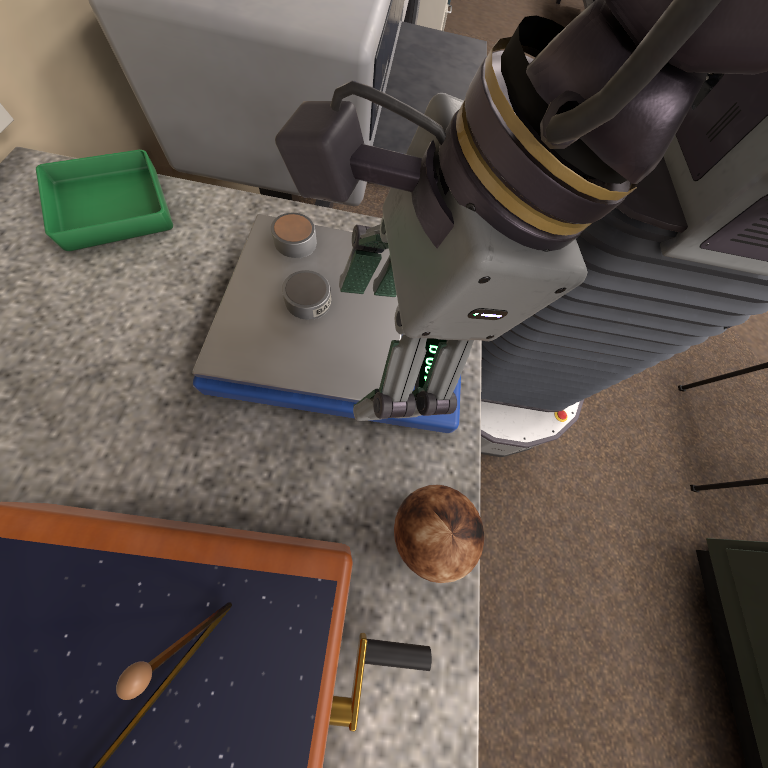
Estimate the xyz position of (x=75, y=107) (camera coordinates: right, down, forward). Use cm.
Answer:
(-55.6, -49.8, 56.6)

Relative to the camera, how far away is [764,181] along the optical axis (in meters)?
0.35

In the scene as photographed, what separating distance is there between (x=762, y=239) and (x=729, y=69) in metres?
0.57

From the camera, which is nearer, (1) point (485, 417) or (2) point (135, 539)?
(2) point (135, 539)

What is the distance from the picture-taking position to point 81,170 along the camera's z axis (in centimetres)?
46.1

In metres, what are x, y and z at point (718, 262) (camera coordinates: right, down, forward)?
(0.483, -0.175, 0.454)

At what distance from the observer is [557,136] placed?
0.247 feet

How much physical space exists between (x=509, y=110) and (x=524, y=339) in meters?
0.71

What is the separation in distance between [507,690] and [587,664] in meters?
0.29

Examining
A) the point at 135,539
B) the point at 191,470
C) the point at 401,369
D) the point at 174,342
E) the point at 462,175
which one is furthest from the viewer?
the point at 174,342

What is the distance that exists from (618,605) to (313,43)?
5.706 feet

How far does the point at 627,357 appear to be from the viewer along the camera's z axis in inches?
28.55

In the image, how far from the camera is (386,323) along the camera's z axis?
0.38 m

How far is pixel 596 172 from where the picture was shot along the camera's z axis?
8.9cm

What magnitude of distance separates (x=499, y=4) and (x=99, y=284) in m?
4.54

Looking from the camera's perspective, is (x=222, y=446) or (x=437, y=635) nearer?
(x=437, y=635)

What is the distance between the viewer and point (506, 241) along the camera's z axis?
4.20 inches

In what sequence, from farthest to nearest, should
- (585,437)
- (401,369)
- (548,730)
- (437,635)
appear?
1. (585,437)
2. (548,730)
3. (437,635)
4. (401,369)

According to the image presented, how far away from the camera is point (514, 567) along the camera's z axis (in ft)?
3.70

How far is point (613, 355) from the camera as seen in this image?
735 mm

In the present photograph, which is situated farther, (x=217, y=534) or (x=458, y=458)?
(x=458, y=458)

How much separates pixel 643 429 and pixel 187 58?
188.0cm

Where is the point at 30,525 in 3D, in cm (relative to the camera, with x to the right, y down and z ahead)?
(-25.9, 10.4, 23.0)
